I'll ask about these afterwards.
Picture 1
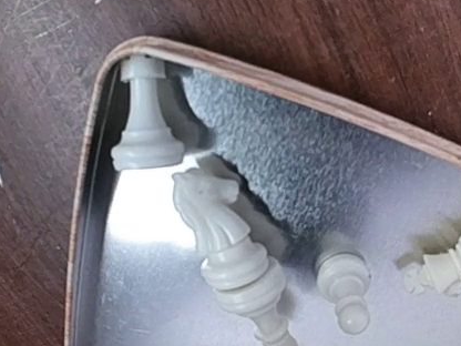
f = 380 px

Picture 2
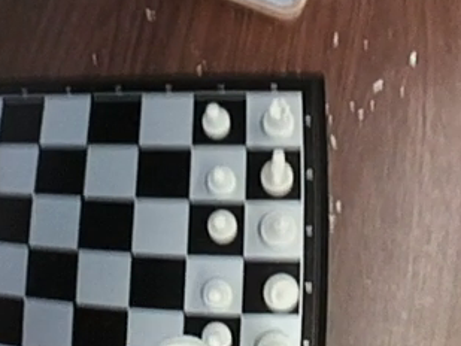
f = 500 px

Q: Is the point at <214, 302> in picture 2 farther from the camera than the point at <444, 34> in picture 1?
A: Yep.
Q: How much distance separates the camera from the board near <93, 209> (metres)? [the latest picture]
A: 0.286m.
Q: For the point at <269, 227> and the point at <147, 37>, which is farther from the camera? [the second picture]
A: The point at <147, 37>.
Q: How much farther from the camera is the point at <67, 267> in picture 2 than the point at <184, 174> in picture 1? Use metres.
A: 0.183m.
